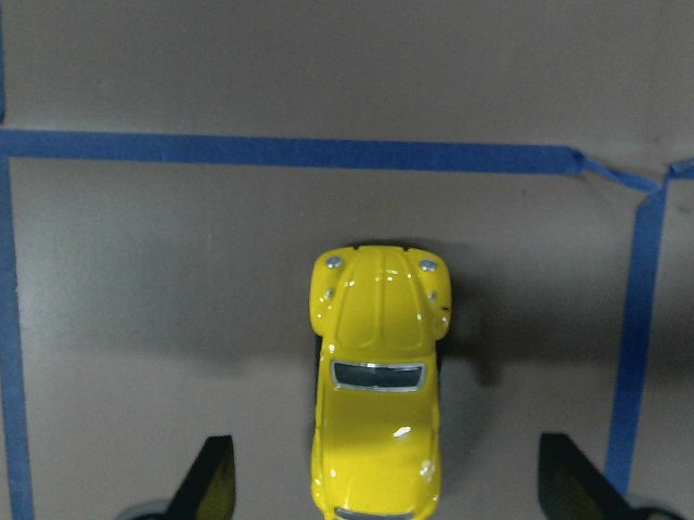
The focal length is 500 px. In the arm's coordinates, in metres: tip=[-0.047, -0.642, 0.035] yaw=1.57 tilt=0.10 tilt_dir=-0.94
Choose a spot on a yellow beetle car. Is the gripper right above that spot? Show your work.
Yellow beetle car: pixel (376, 380)
Spot straight below the gripper: (388, 441)
Offset right in the picture ≈ -0.004 m
Offset up in the picture ≈ 0.019 m
Picture right, in the arm's axes = (cos(yaw), sin(yaw)) = (cos(1.57), sin(1.57)) = (0.001, 1.000)
Picture up, in the arm's axes = (-sin(yaw), cos(yaw)) = (-1.000, 0.001)
Move = offset right · picture right + offset up · picture up = -0.004 · (0.001, 1.000) + 0.019 · (-1.000, 0.001) = (-0.019, -0.004) m
Target = tip + move = (-0.047, -0.642) + (-0.019, -0.004) = (-0.066, -0.646) m
Distance to move = √((-0.019)² + (-0.004)²) = 0.019 m
Lined up (within 0.02 m)? 0.019 < 0.02, so yes
